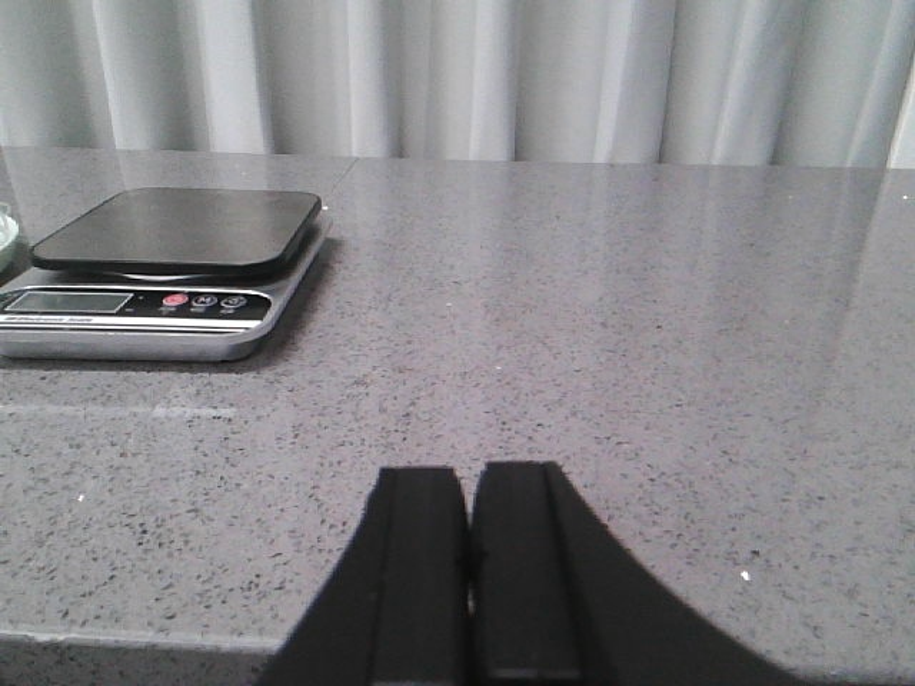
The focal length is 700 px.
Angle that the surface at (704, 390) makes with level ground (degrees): 0
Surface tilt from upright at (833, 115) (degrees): 1
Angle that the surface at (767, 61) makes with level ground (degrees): 87
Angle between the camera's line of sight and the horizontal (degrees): 27
